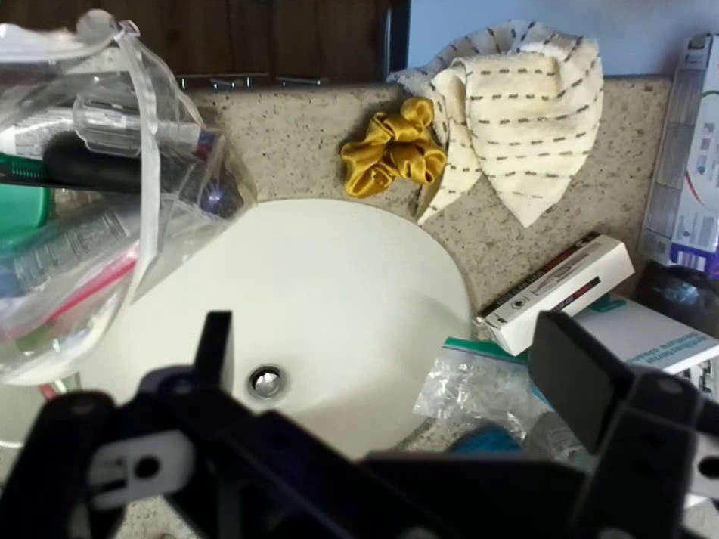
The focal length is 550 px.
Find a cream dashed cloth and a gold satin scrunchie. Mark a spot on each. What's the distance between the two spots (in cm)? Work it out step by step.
Cream dashed cloth: pixel (526, 131), depth ≈ 48.6 cm
Gold satin scrunchie: pixel (392, 153), depth ≈ 49.8 cm
Difference across the image ≈ 11.6 cm
Depth difference = 49.8 - 48.6 = 1.2 cm
Distance = √(difference across the image² + depth difference²) = √(11.6² + 1.2²) = 11.7 cm
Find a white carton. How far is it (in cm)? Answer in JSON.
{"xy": [560, 289], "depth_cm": 56.9}
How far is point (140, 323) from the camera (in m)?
0.537
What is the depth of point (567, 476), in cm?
9.2
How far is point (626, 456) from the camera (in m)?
0.087
